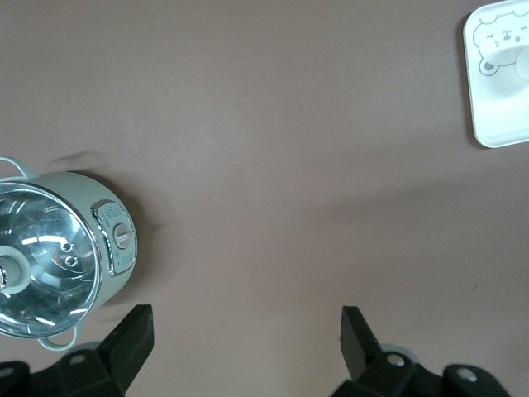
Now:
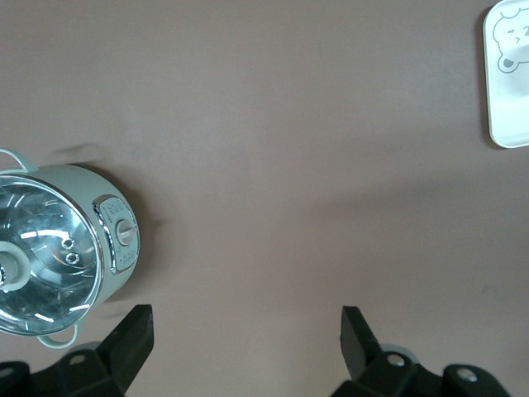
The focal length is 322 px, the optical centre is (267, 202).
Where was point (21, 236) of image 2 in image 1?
[22, 241]
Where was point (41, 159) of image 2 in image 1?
[41, 167]
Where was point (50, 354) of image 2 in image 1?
[50, 356]
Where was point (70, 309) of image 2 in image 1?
[70, 312]
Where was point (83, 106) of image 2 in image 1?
[81, 115]
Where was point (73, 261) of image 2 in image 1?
[72, 264]
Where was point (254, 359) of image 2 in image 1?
[251, 360]
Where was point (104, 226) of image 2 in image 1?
[102, 230]
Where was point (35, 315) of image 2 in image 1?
[36, 318]
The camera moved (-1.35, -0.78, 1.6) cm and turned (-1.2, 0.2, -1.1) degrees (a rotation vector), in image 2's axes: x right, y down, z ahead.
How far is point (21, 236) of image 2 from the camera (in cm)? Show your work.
In image 1: (22, 241)
Lens distortion: small
Without the rotation = (22, 241) rotated by (1.2, -0.2, 1.1) degrees = (20, 230)
Shift in y = 230 - 236 = -6 px, too small to triangulate
Depth: about 50.4 cm
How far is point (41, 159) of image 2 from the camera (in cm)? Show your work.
In image 1: (41, 167)
Lens distortion: small
Without the rotation = (41, 167) rotated by (1.2, -0.2, 1.1) degrees = (39, 156)
Shift in y = 156 - 159 = -3 px, too small to triangulate
Depth: about 56.1 cm
